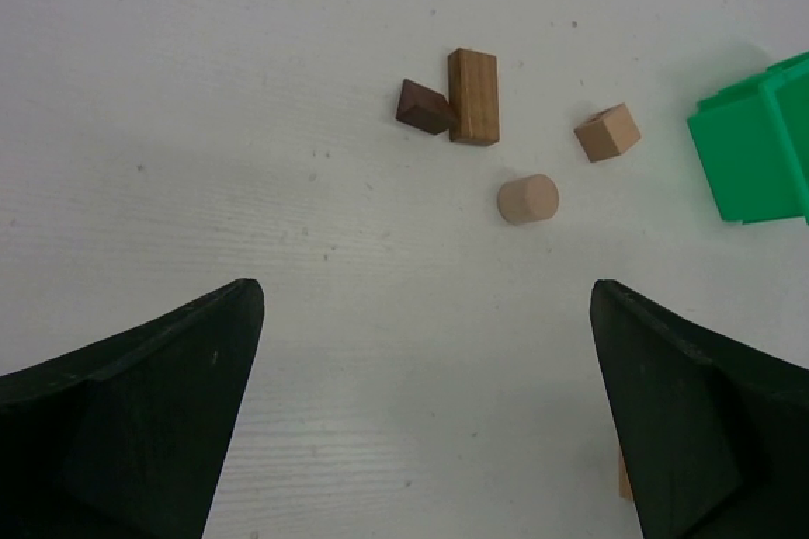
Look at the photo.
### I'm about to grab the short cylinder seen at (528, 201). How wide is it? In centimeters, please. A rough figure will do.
3 centimeters

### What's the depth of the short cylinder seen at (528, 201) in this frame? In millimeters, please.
345 millimeters

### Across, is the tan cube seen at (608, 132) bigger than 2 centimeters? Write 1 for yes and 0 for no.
1

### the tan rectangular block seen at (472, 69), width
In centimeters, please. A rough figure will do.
3 centimeters

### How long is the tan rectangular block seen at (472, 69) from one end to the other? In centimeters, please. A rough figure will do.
6 centimeters

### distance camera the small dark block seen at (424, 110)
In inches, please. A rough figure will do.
13 inches

